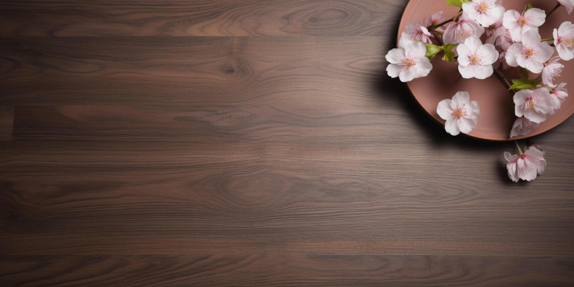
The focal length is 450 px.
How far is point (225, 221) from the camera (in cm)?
43.1
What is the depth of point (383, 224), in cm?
42.9
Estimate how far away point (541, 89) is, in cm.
37.8
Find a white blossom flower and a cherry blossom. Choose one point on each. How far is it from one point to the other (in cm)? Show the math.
White blossom flower: pixel (408, 61), depth ≈ 38.8 cm
Cherry blossom: pixel (459, 114), depth ≈ 39.1 cm
Difference in the image plane ≈ 6.4 cm
Depth difference = 39.1 − 38.8 = 0.3 cm
Distance = √(difference in the image plane² + depth difference²) = √(6.4² + 0.3²) = 6.4 cm
